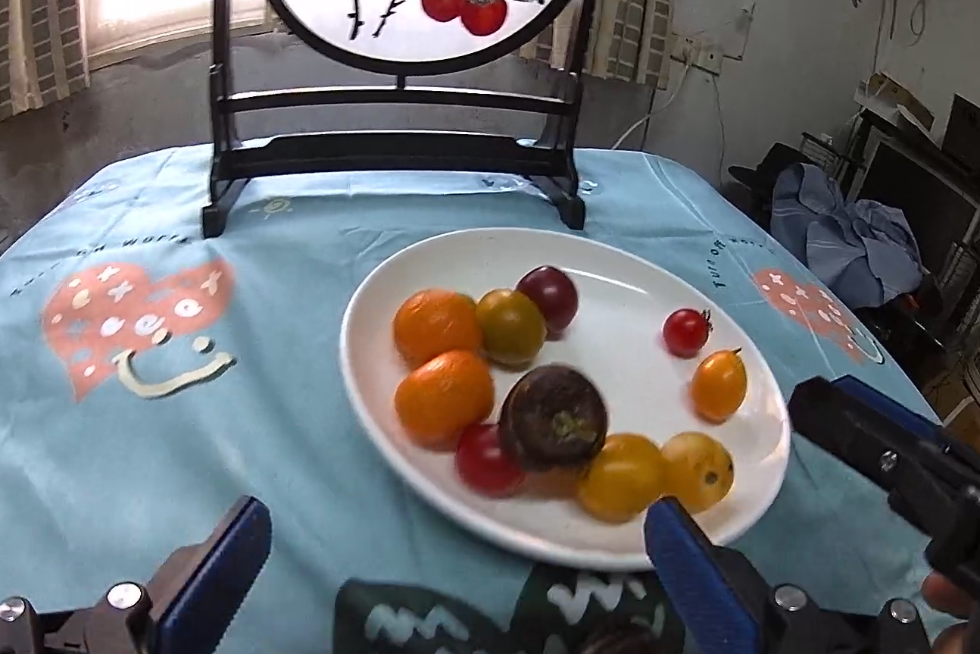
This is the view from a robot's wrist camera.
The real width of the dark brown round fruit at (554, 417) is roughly 4 cm.
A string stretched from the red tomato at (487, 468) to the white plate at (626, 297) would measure 20 cm.
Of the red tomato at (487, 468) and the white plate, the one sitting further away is the white plate.
